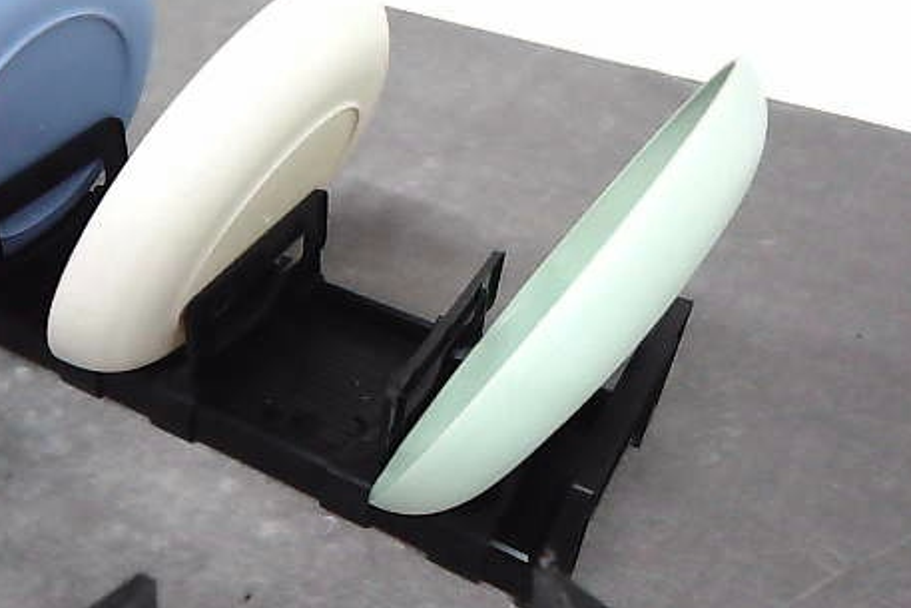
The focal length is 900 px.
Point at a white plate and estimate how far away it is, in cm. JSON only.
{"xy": [262, 128], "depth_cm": 30.4}
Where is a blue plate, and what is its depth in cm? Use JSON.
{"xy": [14, 28], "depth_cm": 35.5}
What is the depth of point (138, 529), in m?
0.374
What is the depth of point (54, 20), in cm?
37.0
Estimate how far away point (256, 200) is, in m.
0.337
